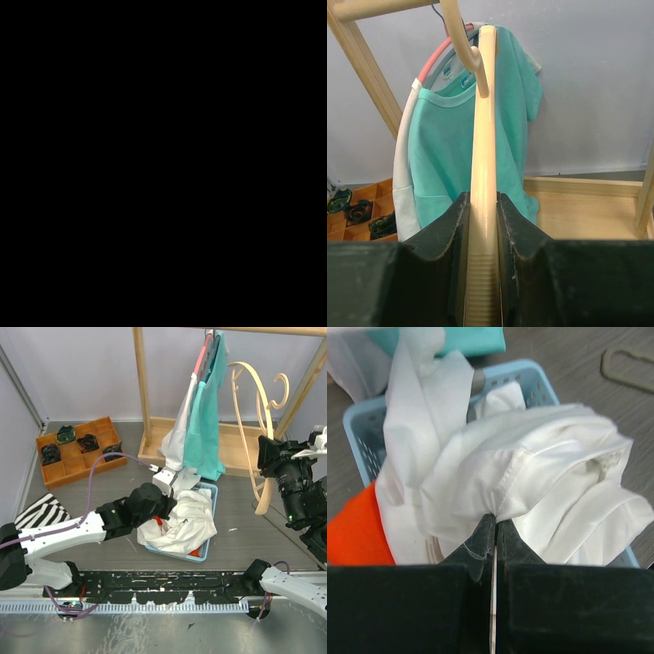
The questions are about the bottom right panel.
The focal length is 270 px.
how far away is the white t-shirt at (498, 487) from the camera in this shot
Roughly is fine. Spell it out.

thirteen centimetres

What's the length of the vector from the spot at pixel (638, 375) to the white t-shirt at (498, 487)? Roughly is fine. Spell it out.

forty-two centimetres

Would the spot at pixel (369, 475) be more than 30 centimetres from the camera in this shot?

no

